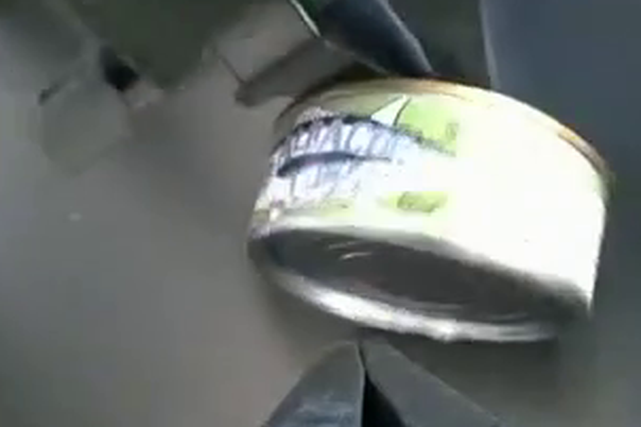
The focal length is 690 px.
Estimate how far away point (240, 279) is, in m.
0.25
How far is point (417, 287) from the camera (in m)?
0.17
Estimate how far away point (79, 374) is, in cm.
25.8
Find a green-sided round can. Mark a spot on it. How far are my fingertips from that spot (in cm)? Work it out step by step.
Where the fingertips would meet: at (366, 368), depth ≈ 10.9 cm
Green-sided round can: at (429, 209), depth ≈ 14.7 cm
Forward = object depth - fingertip depth = 14.7 - 10.9 = 3.8 cm
Right of the fingertips ≈ 1.7 cm
Down from the fingertips ≈ -2.7 cm
Straight-line distance = sqrt(forward^2 + right^2 + down^2) = sqrt(3.8^2 + 1.7^2 + (-2.7)^2) = 5.0 cm
